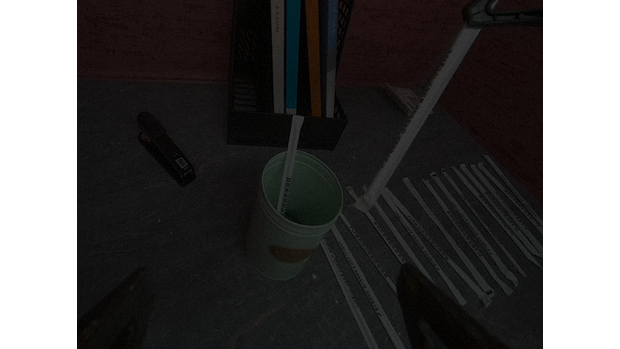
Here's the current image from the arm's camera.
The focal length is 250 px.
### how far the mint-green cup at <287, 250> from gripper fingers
About 0.227 metres

